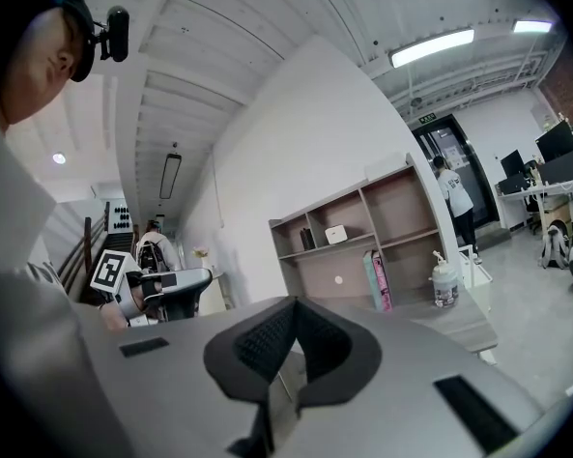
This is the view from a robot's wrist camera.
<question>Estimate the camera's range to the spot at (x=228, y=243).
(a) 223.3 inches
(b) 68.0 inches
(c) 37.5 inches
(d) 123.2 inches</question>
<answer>b</answer>
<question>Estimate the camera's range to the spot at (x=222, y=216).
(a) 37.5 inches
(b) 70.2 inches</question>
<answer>b</answer>
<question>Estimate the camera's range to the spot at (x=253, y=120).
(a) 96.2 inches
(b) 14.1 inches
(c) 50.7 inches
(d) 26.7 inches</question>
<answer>c</answer>
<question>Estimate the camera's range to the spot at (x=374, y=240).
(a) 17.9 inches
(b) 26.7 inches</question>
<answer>b</answer>
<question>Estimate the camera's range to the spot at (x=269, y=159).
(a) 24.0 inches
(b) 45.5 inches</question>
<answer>b</answer>
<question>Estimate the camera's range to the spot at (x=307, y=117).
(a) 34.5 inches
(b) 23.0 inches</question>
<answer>a</answer>
